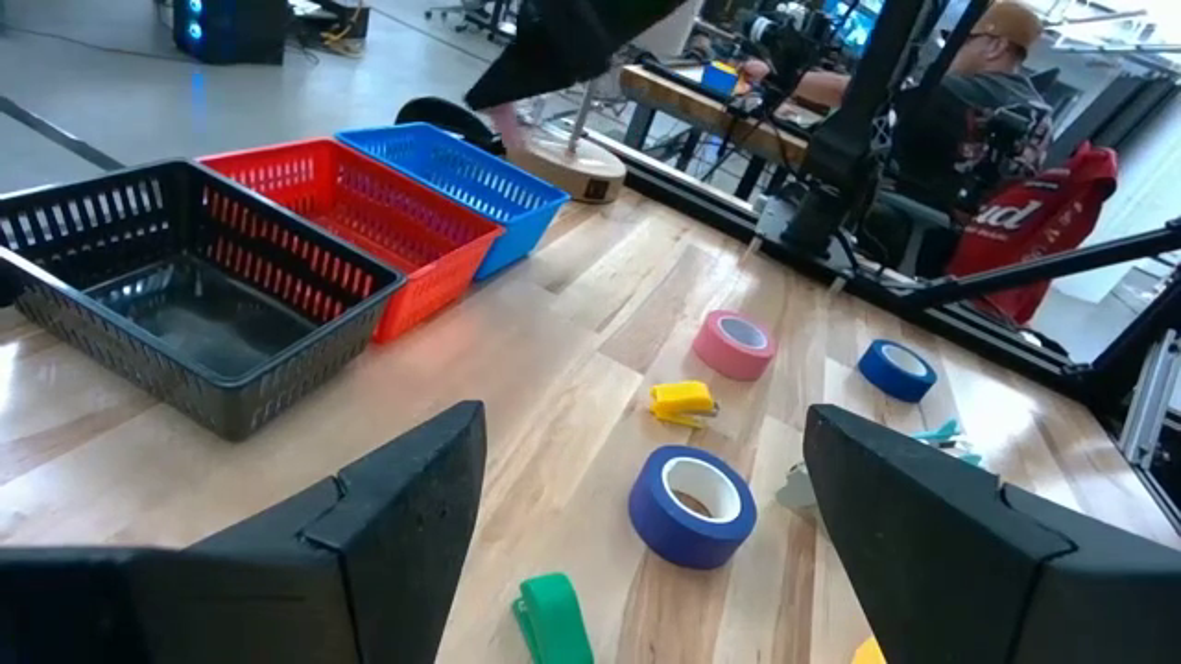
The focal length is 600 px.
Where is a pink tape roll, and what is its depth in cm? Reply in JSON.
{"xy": [731, 343], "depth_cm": 45.6}
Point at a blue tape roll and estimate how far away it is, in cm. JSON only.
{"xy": [691, 537], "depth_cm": 28.5}
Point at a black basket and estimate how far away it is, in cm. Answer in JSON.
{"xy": [181, 279], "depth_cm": 33.9}
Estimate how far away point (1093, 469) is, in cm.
55.4
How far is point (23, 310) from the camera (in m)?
0.279
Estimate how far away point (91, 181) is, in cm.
28.9
